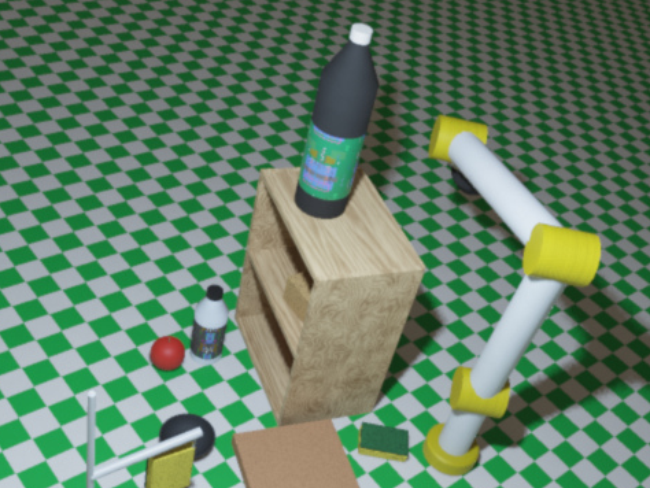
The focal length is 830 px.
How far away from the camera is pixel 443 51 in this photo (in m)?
2.815

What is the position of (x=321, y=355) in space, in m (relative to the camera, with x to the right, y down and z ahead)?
(-0.006, 0.185, 1.375)

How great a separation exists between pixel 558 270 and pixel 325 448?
54.2 cm

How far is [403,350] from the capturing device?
5.544 feet

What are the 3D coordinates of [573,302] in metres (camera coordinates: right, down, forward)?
(0.579, 0.135, 1.924)

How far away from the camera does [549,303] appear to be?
1181 millimetres

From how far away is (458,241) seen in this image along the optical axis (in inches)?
79.30

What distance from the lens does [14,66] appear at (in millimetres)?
2208

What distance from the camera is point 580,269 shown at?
1.116 meters

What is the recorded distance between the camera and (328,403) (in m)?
1.475

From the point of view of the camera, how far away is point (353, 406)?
1.510 m

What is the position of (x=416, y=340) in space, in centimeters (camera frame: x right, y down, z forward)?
(18.9, 20.1, 171.9)

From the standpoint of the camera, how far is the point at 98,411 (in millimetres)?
1425
